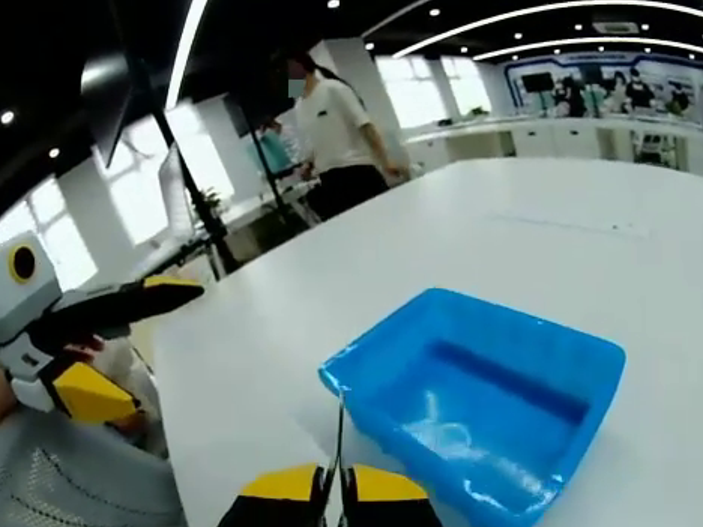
Q1. distance camera the blue container at pixel (478, 401)
Roughly is fine.
A1. That's 193 millimetres.

Q2. Am I right that the point at (526, 198) is closer to the camera than the point at (98, 281), or not?
A2. yes

Q3. Between the point at (206, 170) and the point at (245, 497), which is nearer the lens?
A3. The point at (245, 497) is nearer.

Q4. How far is the point at (84, 197) from me, looking through this camera? Roughly is fine.
A4. 2974 millimetres from the camera.

Q5. What's the distance from my viewpoint to the point at (206, 257)? Roughly is fine.
A5. The camera is 615 millimetres from the point at (206, 257).

Q6. Can you tell how far the point at (511, 206) is from the camera? Roughly is fine.
A6. The point at (511, 206) sits about 535 millimetres away.

